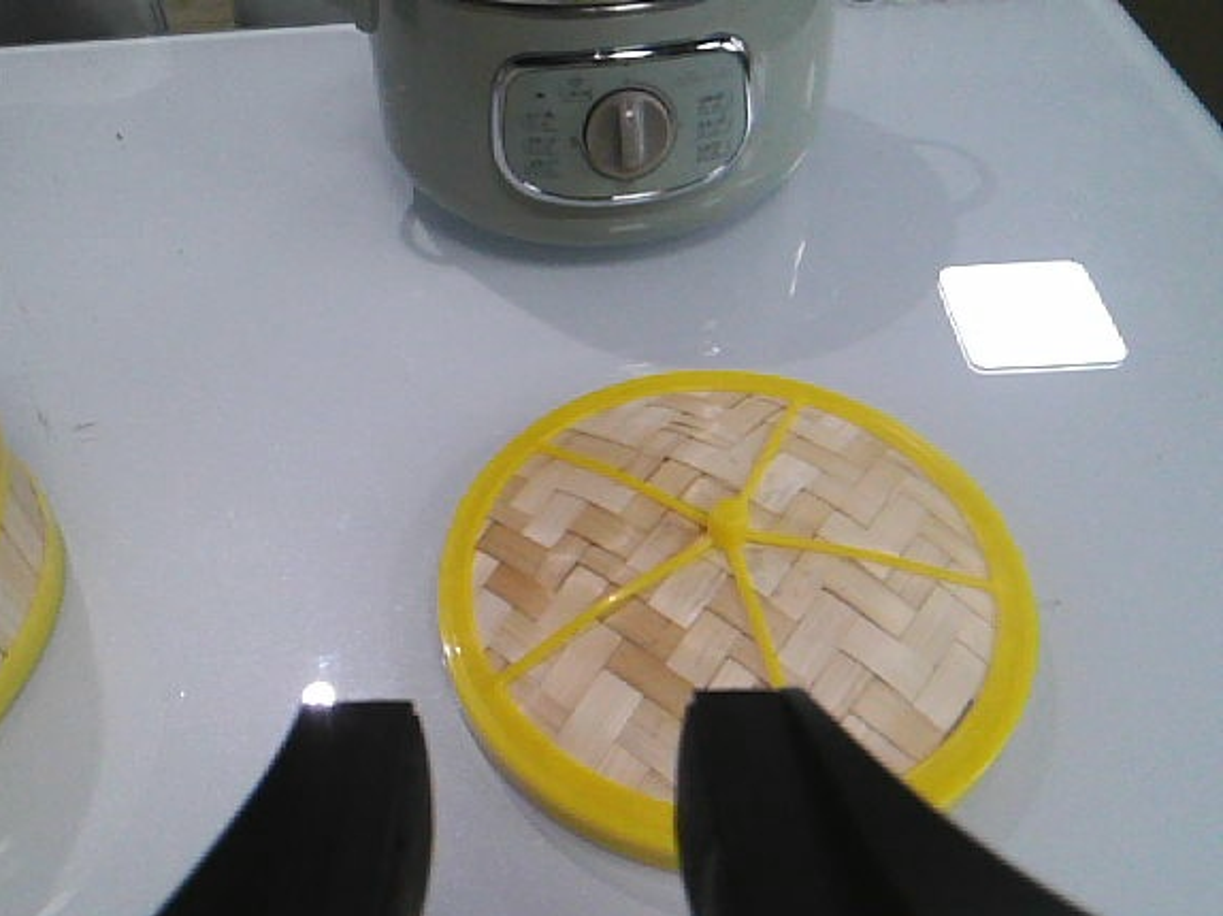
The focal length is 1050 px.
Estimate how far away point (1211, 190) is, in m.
0.57
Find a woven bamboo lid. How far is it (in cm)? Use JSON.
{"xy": [685, 533], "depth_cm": 38.9}
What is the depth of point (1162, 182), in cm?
57.5
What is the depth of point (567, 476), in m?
0.43
